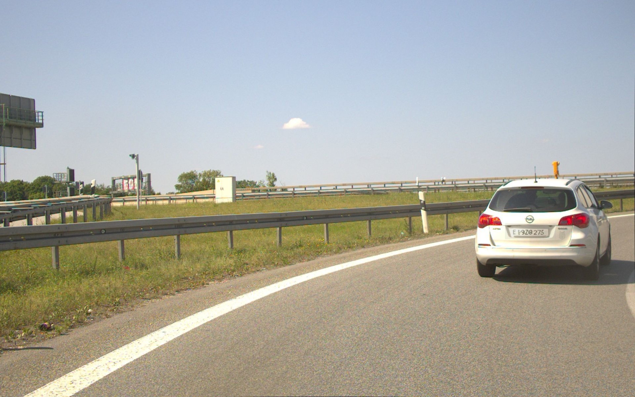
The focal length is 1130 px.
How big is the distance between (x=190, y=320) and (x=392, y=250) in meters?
11.2

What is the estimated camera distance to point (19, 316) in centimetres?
1179

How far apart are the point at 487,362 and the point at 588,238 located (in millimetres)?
6104

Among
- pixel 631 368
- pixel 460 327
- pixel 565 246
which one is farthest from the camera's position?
pixel 565 246

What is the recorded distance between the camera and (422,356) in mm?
10007

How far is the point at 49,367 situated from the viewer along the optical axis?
9.13 meters

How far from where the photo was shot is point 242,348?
10.3 meters

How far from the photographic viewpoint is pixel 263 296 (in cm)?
1459

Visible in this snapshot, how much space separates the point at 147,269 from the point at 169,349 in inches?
305

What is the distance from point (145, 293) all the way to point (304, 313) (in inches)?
112

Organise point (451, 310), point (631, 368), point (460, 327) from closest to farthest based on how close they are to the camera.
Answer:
point (631, 368), point (460, 327), point (451, 310)

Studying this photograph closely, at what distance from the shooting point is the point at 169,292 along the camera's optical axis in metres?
14.5

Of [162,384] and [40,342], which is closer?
[162,384]

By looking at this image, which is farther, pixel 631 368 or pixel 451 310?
pixel 451 310

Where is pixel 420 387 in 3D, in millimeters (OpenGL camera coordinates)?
(787, -1436, -8507)

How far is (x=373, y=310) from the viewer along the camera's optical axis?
13286 millimetres

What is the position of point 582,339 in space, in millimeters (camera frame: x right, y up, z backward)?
(2643, -1426, -11230)

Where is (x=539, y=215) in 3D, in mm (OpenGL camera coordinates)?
(3084, -282, -15619)

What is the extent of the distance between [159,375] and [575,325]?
17.3 ft

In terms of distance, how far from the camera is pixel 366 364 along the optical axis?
9.55 m

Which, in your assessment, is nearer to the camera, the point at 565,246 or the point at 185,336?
the point at 185,336

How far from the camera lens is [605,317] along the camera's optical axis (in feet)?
42.3

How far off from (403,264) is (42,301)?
8.05m
